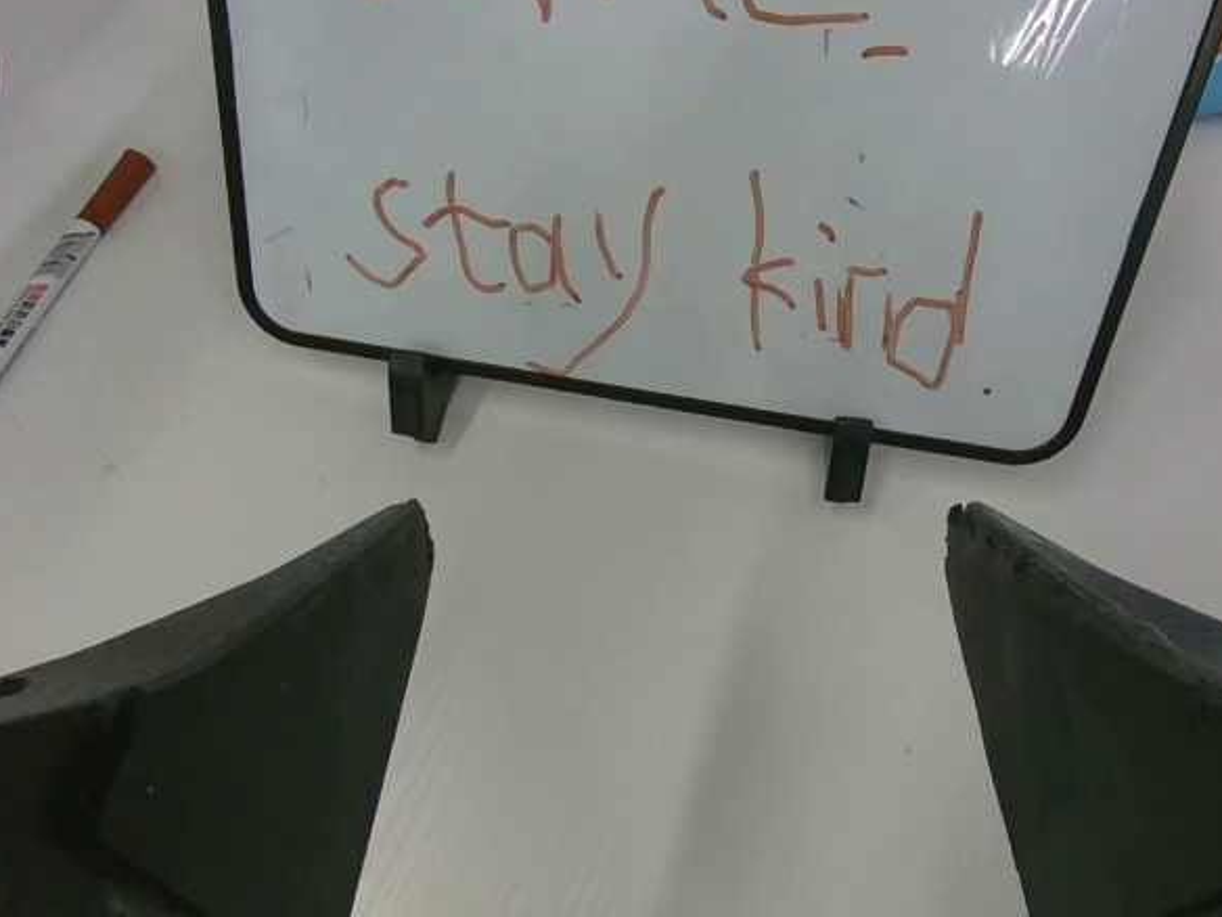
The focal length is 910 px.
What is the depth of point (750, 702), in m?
0.297
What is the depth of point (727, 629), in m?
0.308
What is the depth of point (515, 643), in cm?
30.1
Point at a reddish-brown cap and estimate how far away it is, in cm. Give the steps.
Position in the image: (134, 168)
Opposite edges: (94, 222), (144, 155)
Span in pixels = √((144 − 94)² + (222 − 155)²) = 84 px
True span ≈ 3.5 cm
Distance = focal length × true span / span in pixels = 910 × 3.5 / 84 = 37.9 cm
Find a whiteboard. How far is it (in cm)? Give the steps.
Position in the image: (702, 162)
Opposite edges: (231, 186), (1166, 186)
Span in pixels = 1166 − 231 = 935 px
True span ≈ 29.8 cm
Distance = focal length × true span / span in pixels = 910 × 29.8 / 935 = 29.0 cm
